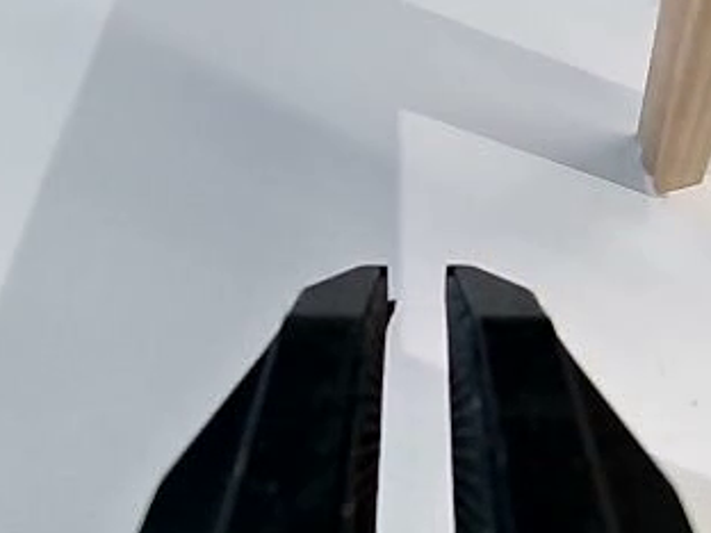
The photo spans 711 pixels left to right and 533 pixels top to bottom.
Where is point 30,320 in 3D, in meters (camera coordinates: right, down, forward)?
(-0.067, 0.011, 0.151)

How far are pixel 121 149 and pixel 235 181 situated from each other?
29 mm

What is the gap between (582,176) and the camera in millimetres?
255

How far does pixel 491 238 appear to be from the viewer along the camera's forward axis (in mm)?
219

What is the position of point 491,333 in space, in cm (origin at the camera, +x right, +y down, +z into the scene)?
(1.5, 0.8, 7.7)

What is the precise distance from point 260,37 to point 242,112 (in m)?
0.035

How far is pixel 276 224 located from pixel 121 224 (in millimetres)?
39

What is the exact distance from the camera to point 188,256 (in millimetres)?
173

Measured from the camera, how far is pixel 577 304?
0.218 m

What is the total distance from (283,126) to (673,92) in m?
0.138

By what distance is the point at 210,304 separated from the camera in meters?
0.169

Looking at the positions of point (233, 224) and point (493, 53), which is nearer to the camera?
point (233, 224)

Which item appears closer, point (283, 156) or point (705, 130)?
point (283, 156)

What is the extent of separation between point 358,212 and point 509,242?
0.053 m

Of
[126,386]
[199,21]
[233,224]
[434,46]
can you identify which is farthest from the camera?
[434,46]

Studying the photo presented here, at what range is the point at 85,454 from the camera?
0.141 metres

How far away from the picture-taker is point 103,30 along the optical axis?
0.200 meters

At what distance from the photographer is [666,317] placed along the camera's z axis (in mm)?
231

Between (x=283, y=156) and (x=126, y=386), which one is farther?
(x=283, y=156)

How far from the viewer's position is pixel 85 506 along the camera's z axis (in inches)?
5.38

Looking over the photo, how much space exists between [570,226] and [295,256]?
0.348ft

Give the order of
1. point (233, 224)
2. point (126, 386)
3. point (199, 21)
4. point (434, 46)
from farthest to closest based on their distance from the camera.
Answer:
point (434, 46) → point (199, 21) → point (233, 224) → point (126, 386)

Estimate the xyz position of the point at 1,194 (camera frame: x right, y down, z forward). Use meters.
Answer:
(-0.079, -0.016, 0.163)
